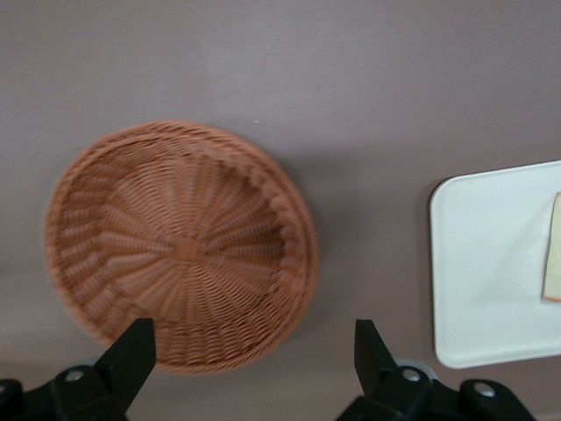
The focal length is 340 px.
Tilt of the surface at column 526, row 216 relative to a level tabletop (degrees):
0
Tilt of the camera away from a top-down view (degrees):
15
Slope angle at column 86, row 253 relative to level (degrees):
53
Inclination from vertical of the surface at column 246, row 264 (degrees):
89
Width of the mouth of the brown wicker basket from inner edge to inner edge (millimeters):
275
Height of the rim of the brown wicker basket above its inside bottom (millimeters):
46
